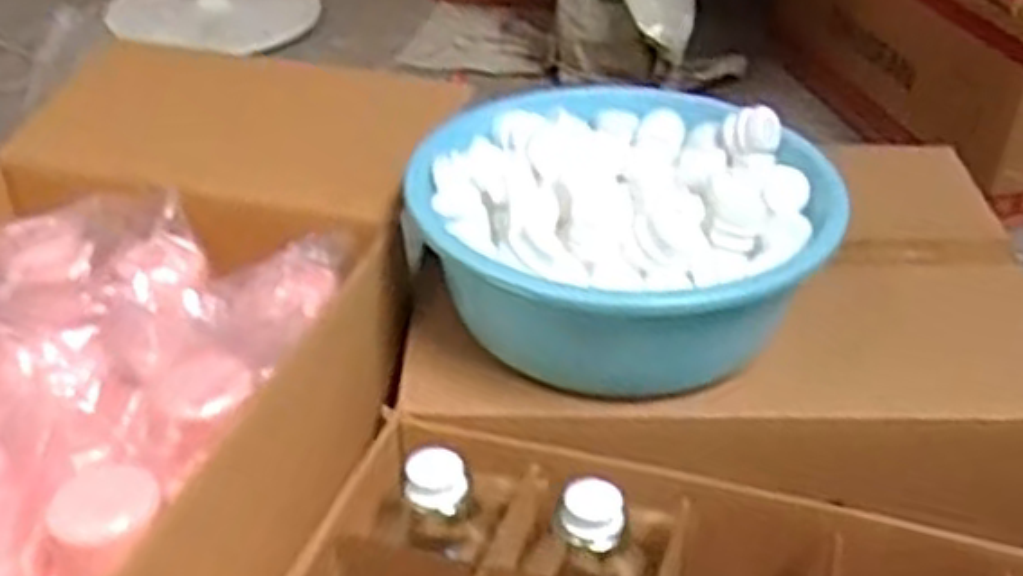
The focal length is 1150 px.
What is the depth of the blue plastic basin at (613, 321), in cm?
104.1
